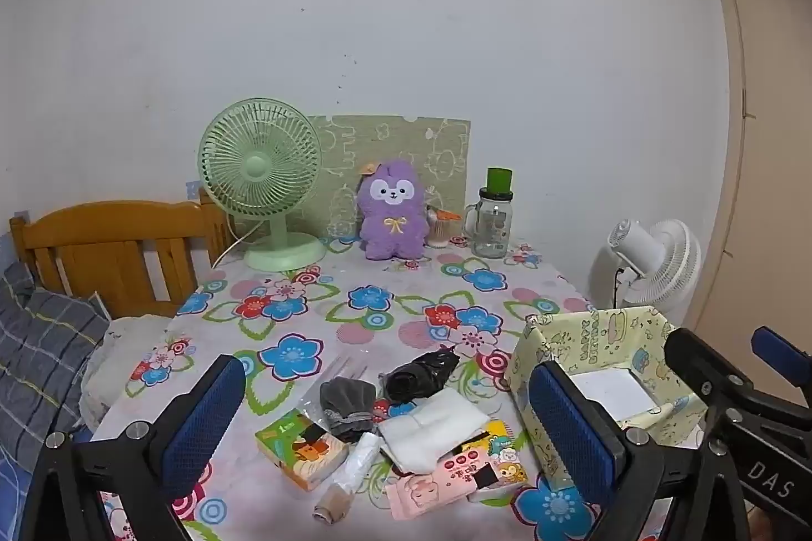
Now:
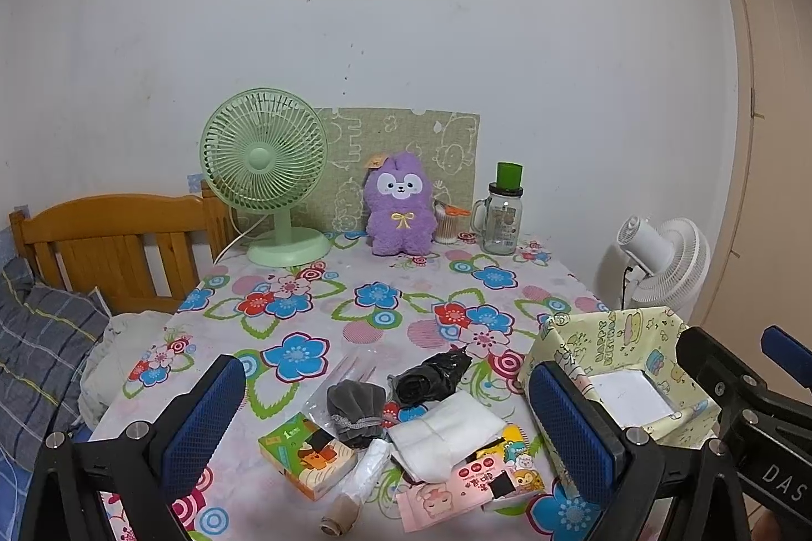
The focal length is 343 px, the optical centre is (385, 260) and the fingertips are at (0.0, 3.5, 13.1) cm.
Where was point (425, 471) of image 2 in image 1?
[412, 463]
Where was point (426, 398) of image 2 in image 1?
[415, 395]
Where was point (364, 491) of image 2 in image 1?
[355, 482]
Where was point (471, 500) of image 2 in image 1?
[456, 491]
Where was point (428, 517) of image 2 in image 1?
[415, 507]
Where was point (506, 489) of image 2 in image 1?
[489, 480]
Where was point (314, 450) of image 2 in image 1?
[308, 442]
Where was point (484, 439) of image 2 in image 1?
[469, 432]
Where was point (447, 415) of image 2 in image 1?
[433, 410]
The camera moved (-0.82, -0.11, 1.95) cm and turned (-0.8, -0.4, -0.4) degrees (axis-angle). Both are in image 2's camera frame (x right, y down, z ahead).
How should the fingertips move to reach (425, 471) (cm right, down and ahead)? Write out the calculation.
Match in image 1: (412, 463)
Lens distortion: too large to triangulate
Depth ≈ 22.7 cm
Right of the camera ≈ 3.1 cm
Down from the camera ≈ 16.3 cm
From the fingertips = (right, down, depth) − fingertips = (3.1, 16.3, 22.7) − (0.0, 3.5, 13.1) = (3.1, 12.8, 9.6) cm
Between the fingers? no
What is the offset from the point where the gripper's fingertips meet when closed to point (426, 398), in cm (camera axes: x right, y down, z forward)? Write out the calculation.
Match in image 1: (415, 395)
Lens distortion: small
Without the rotation = (415, 395) rotated by (0.8, 0.4, 0.4) degrees = (416, 390)
Shift in x = 416 − 426 = -10 px
Pixels from centre = 416 − 385 = 31 px
Depth = (focal length × move right − pixels from centre × move ahead) / shift = (343 × (-0.82) − 31 × 1.95) / (-10) = (-281.26 − 60.45) / (-10) = -341.71 / (-10) = 34.2 cm
Right of the camera ≈ 4.4 cm
Down from the camera ≈ 14.7 cm
From the fingertips = (right, down, depth) − fingertips = (4.4, 14.7, 34.2) − (0.0, 3.5, 13.1) = (4.4, 11.2, 21.1) cm
Between the fingers? no
